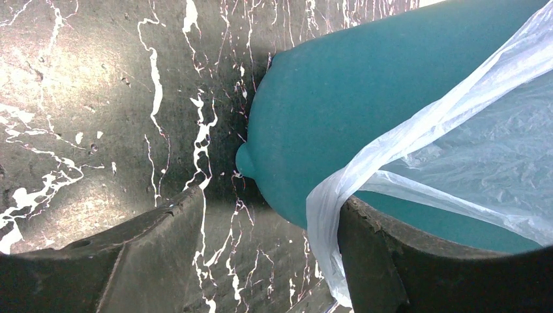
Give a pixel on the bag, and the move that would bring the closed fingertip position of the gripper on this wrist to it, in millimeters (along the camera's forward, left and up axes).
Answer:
[391,156], offset (-21, -57, 19)

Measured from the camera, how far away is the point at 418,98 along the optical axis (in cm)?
15.7

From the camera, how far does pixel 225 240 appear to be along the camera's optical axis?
10.96 inches

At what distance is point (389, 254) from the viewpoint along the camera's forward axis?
79 millimetres

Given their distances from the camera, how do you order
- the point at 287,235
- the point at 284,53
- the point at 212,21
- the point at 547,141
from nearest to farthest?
the point at 547,141
the point at 212,21
the point at 284,53
the point at 287,235

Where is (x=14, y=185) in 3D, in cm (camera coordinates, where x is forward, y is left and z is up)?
(15.4, 14.2, -1.4)

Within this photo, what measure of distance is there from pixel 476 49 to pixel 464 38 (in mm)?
11

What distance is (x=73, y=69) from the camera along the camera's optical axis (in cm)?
17.0

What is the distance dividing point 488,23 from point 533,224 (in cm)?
10.3

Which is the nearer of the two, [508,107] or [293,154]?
[508,107]

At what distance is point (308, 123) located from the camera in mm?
206

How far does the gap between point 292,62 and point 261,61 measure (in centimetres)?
6.1

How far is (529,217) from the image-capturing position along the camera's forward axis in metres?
0.135

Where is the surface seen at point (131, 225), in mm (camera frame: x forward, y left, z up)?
(91, 45, -21)

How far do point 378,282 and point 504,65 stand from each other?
11.1cm

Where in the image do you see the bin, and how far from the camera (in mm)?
(340,104), 191 mm

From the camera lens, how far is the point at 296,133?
0.213m

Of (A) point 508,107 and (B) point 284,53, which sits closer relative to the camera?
(A) point 508,107

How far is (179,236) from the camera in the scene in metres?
0.110
